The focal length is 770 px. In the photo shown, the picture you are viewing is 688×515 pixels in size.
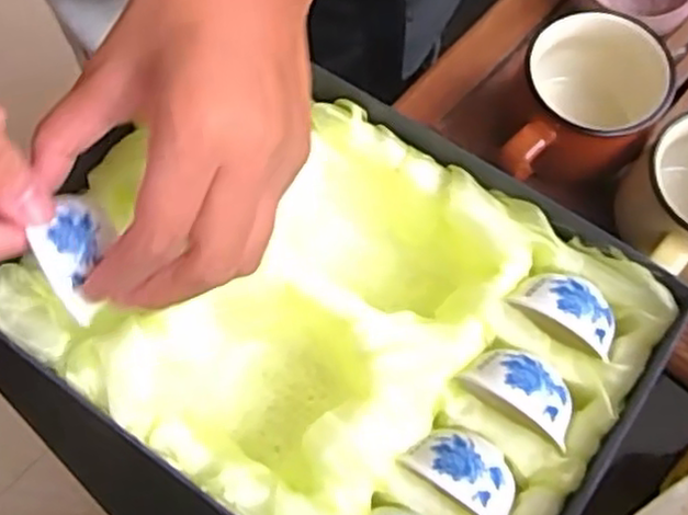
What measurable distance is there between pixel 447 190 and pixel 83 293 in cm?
16.0

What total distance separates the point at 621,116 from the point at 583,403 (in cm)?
18.8

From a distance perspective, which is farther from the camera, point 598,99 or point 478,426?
point 598,99

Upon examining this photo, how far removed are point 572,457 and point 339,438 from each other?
3.56 inches

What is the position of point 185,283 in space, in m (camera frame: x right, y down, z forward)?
(-0.054, 0.009, 0.259)

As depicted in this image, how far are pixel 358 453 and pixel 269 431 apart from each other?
8.4 centimetres

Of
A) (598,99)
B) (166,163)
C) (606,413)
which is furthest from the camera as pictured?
(598,99)

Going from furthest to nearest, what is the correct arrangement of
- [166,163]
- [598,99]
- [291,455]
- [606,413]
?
[598,99], [291,455], [606,413], [166,163]

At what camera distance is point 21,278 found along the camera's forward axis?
324mm

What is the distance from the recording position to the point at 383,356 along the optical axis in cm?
31.8

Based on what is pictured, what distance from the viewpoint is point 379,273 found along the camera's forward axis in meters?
0.407

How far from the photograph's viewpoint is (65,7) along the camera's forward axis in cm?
48.2

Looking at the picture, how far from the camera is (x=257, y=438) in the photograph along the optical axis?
0.374 metres

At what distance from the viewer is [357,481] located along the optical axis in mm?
299

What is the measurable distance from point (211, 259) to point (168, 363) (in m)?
0.084

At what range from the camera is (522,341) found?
0.325m

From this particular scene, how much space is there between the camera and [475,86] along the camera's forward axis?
0.441 m

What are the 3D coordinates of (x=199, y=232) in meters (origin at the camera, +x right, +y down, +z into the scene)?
(-0.049, -0.008, 0.254)

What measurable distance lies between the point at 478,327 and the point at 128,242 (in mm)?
153

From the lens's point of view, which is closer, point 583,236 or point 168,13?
point 168,13

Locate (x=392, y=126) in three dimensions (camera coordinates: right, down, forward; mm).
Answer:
(21, -59, 352)

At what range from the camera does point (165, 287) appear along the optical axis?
0.264 m

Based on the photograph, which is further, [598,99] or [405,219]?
[598,99]
